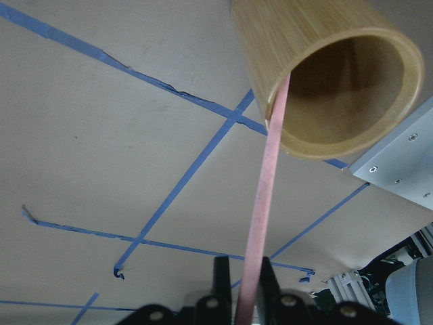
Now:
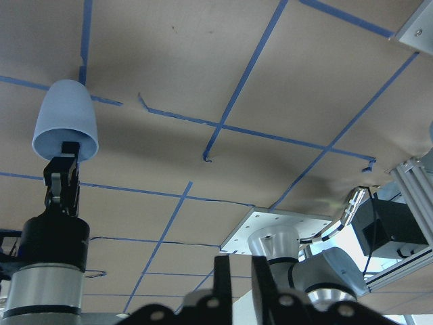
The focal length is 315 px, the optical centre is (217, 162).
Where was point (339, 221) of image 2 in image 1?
hidden
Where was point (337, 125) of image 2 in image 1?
[277, 242]
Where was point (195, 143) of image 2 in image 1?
[104, 257]
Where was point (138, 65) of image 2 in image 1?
[22, 175]
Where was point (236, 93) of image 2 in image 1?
[160, 210]
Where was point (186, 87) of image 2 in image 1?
[93, 202]
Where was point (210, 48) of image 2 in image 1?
[128, 163]
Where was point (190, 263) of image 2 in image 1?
out of view
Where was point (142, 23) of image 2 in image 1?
[28, 129]
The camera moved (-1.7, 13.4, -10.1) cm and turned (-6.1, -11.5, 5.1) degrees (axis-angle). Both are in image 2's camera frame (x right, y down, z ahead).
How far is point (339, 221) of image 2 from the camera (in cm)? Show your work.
Match in image 1: hidden, so can't triangulate
Depth by eye ≈ 88.8 cm
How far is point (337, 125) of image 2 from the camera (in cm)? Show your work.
Match in image 1: (277, 242)
Lens distortion: small
Corrected for the turn = (277, 242) rotated by (6.1, 11.5, -5.1) degrees = (350, 202)
Shift in y = 202 − 125 = 77 px
Pixels from centre = 202 − 162 = 40 px
Depth = (focal length × move down − pixels from centre × move ahead) ÷ shift = (315 × 13.4 − 40 × (-10.1)) ÷ 77 = (4221 − (-404)) ÷ 77 = 4625 ÷ 77 = 60.1 cm
